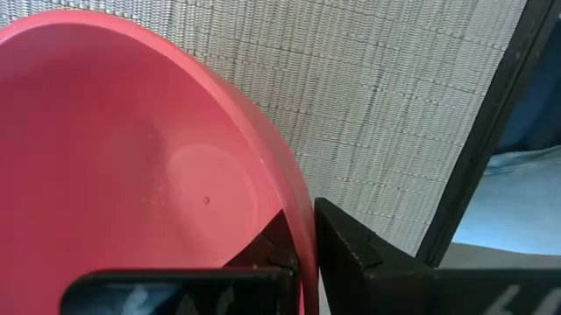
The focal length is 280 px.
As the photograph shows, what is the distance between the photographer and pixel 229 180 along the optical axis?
0.436 ft

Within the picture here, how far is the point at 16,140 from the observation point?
4.37 inches

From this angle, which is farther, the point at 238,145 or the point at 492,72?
the point at 492,72

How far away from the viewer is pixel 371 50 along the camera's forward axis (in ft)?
0.463

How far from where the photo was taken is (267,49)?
138 mm

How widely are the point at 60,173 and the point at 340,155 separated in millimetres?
137

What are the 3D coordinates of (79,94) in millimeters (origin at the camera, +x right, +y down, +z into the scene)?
(-81, -26, 112)

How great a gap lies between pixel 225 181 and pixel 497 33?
6.19 inches

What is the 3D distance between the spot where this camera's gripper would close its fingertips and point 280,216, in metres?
0.026

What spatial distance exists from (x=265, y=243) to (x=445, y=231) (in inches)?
6.49

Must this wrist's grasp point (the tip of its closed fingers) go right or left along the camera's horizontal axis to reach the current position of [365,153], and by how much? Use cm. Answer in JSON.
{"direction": "right", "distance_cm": 3.7}

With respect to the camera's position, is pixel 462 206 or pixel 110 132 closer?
pixel 110 132

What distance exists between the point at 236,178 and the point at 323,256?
62mm

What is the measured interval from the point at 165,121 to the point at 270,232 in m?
0.080

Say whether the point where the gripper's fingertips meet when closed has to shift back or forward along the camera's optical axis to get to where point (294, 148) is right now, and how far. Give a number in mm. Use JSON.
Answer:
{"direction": "forward", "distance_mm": 50}

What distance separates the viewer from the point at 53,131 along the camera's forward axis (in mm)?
117

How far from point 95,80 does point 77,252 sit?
0.080 meters

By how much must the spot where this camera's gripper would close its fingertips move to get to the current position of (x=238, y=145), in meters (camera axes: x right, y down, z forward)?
(-0.029, -0.025, 0.015)

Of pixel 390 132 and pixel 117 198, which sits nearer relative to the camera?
pixel 117 198

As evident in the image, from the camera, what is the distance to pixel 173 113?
0.122 metres

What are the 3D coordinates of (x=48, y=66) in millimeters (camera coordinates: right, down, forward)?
(-80, -32, 96)

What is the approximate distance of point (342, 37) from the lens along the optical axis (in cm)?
13.8

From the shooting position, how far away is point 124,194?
137 millimetres

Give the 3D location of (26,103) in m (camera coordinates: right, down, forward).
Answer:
(-0.096, -0.021, 0.106)

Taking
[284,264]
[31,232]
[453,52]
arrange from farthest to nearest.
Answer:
[453,52] → [31,232] → [284,264]

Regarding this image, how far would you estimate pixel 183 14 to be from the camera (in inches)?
5.16

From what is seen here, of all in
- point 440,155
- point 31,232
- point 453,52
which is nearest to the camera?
point 31,232
